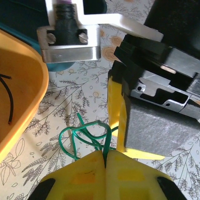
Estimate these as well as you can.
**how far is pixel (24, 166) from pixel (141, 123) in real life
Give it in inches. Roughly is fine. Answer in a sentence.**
The distance is about 6 inches.

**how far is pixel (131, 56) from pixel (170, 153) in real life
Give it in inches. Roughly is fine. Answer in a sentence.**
The distance is about 3 inches.

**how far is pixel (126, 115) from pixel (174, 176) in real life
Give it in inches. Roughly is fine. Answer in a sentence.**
The distance is about 7 inches.

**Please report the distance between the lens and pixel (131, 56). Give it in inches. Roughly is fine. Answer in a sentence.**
It's 4 inches away.

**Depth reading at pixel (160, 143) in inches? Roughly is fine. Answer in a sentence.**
I'd estimate 5 inches.

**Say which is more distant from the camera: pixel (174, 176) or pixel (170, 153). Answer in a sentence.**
Pixel (174, 176) sits farther back.

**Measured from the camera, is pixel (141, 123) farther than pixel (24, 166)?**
no

